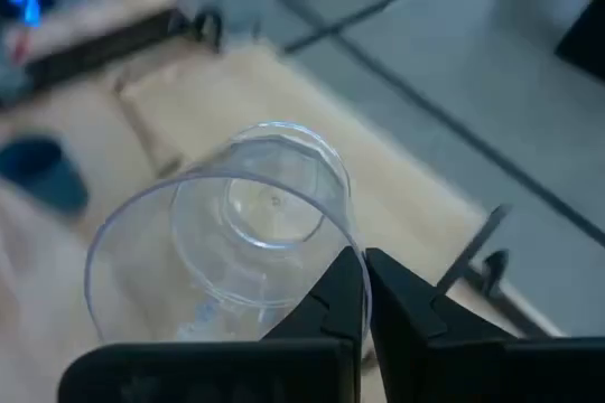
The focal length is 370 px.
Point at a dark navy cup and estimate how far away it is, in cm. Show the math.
Position in the image: (30, 162)
Edge pixels: (30, 195), (59, 146)
Span in the image = sqrt((59 - 30)**2 + (195 - 146)**2) = 57 px
Physical span ~ 6.7 cm
Distance from the camera = focal length * physical span / span in the image = 370 * 6.7 / 57 = 43.5 cm
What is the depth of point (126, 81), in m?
0.64
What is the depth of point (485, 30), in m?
2.32
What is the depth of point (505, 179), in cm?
171.4
